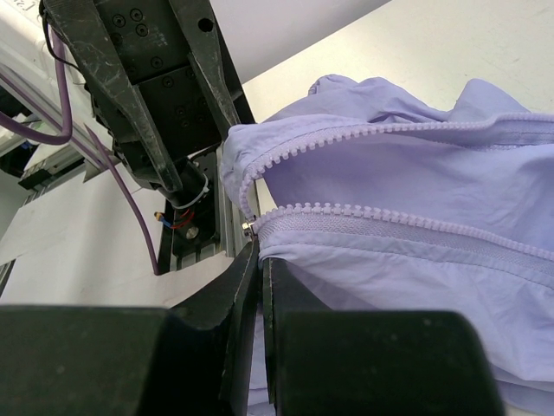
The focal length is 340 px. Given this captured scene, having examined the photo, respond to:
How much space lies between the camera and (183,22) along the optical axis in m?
0.170

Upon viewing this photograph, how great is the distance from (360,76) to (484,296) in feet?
1.370

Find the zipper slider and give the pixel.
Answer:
(250,228)

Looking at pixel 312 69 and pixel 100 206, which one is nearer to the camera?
pixel 312 69

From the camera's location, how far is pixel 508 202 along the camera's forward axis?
21.8cm

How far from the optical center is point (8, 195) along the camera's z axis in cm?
100.0

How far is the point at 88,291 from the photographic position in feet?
1.653

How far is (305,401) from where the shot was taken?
2.9cm

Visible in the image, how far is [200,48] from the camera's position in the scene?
166mm

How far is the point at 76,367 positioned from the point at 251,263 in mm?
88

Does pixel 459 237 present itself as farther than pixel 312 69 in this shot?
No

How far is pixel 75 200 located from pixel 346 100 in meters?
0.627

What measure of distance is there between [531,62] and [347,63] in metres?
0.257

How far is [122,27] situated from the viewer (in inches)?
6.59

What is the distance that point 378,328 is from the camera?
33 mm

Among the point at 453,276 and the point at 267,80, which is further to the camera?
the point at 267,80

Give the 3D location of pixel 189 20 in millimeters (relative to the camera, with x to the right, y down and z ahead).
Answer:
(-45, -98, 171)

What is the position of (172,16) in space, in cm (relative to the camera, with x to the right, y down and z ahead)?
(-5.4, -10.0, 17.2)
